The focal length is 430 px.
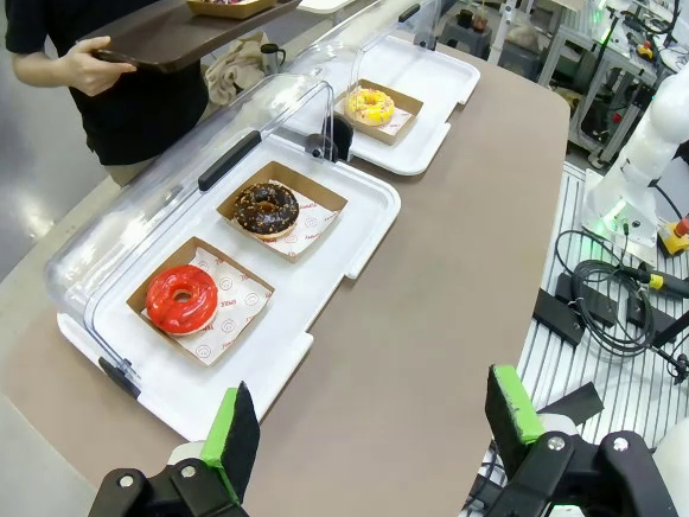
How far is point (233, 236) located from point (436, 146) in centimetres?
38.4

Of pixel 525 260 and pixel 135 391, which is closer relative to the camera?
pixel 135 391

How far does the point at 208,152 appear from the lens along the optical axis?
41.7cm

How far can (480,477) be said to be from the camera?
0.557 metres

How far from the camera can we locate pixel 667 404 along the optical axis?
0.659 m

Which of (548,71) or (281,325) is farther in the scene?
(548,71)

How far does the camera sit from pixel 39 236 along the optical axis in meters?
1.518

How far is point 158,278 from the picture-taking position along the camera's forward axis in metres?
0.503

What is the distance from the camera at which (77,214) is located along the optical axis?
161.6cm

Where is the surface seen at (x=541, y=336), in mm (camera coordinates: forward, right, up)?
(726, 362, -142)

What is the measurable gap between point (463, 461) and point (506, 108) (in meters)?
0.747

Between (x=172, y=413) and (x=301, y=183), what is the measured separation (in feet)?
1.235

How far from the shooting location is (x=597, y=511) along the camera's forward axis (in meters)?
0.080

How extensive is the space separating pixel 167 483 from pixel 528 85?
1121 mm

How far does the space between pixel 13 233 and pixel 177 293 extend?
5.305ft

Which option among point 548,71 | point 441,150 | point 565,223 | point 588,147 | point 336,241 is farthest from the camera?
point 588,147

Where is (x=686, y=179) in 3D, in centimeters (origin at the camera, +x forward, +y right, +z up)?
(169.5, 176.9, 40.6)

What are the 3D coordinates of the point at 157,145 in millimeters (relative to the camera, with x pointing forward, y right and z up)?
(861, -410, 250)

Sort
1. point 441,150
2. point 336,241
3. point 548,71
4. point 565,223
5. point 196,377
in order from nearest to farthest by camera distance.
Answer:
1. point 196,377
2. point 336,241
3. point 441,150
4. point 565,223
5. point 548,71

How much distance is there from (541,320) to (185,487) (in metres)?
0.771

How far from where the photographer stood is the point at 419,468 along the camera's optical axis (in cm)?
44.5

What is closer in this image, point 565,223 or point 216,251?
point 216,251

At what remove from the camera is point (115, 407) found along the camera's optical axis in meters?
0.440
